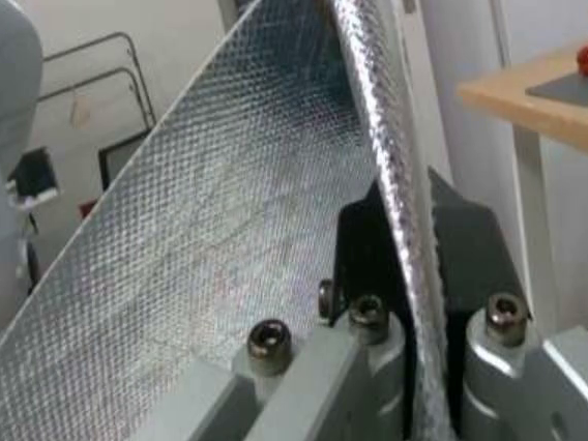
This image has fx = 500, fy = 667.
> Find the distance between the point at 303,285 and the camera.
Roughly 6.8 in.
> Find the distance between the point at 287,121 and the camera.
Roughly 6.5 in.
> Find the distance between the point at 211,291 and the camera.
Roughly 6.8 in.
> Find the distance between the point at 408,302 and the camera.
Roughly 3.9 in.
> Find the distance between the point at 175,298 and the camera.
Roughly 6.8 in.
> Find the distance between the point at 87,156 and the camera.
Roughly 114.5 in.
